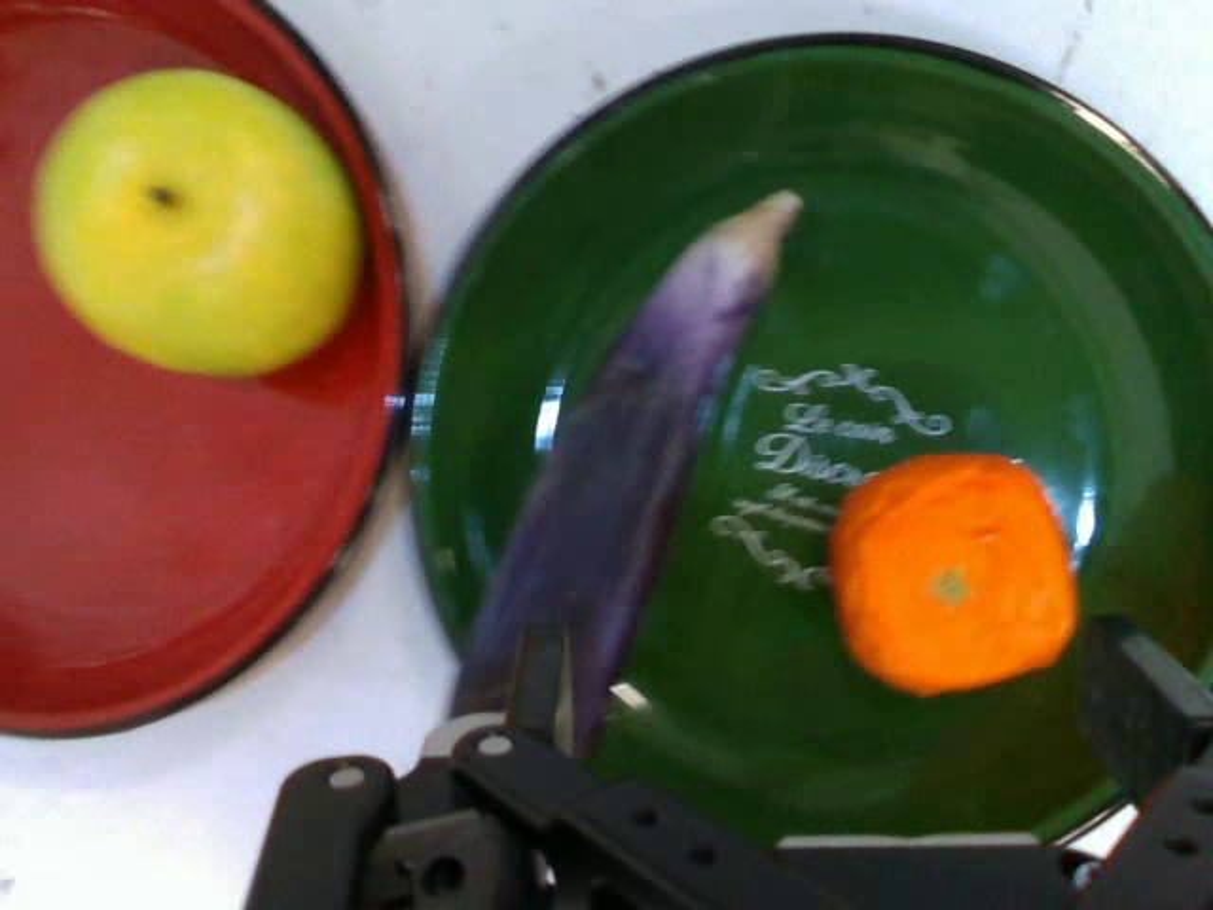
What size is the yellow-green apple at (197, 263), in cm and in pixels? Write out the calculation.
Physical size ~ 8.3 cm
Edge pixels: (197, 69), (197, 372)
Size in pixels = 372 - 69 = 303 px
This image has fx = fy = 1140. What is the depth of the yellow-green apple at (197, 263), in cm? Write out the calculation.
Distance = focal length * physical size / size in pixels = 1140 * 8.3 / 303 = 31.2 cm
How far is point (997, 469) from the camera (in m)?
0.28
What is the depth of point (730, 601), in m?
0.33
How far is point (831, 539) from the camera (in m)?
0.30
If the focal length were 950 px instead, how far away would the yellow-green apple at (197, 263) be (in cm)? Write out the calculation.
Distance = focal length * physical size / size in pixels = 950 * 8.3 / 303 = 26.0 cm
